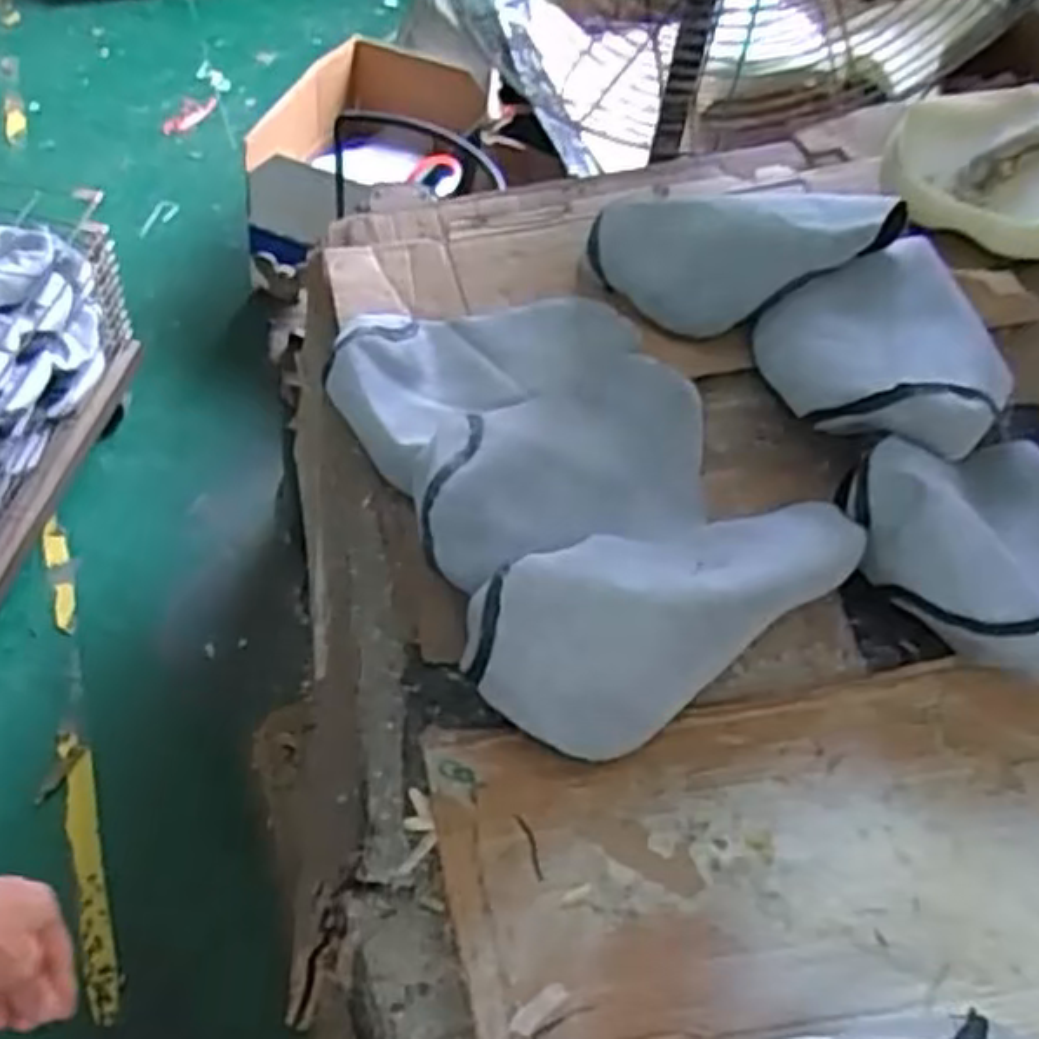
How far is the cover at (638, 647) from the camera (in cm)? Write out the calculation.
Edges: (534, 738), (823, 502)
Physical size ~ 25.9 cm
Size in pixels = sqrt((823 - 534)**2 + (738 - 502)**2) = 373 px
Focal length ~ 1110 px
Distance = focal length * physical size / size in pixels = 1110 * 25.9 / 373 = 77.1 cm
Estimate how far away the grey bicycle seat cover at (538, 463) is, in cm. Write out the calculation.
Edges: (333, 401), (701, 404)
Physical size ~ 30.1 cm
Size in pixels = sqrt((701 - 333)**2 + (404 - 401)**2) = 368 px
Distance = focal length * physical size / size in pixels = 1110 * 30.1 / 368 = 90.8 cm
